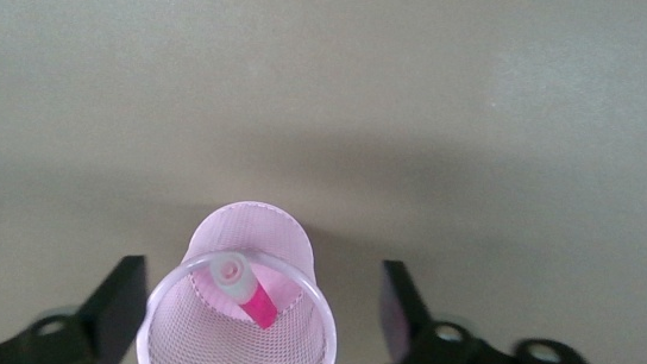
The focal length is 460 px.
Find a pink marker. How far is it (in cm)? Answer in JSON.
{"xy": [232, 274], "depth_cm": 20.6}
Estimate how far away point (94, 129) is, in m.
0.291
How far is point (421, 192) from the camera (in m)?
0.299
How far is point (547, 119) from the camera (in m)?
0.296
